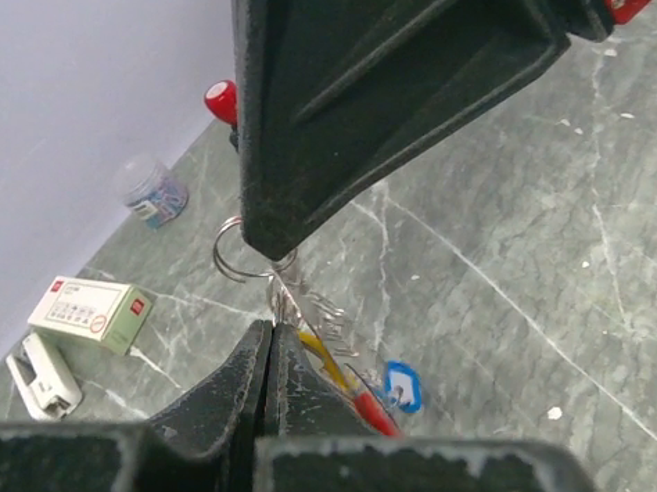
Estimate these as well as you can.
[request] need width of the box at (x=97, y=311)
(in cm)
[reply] 5.6
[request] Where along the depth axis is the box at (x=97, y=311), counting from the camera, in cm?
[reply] 47.5
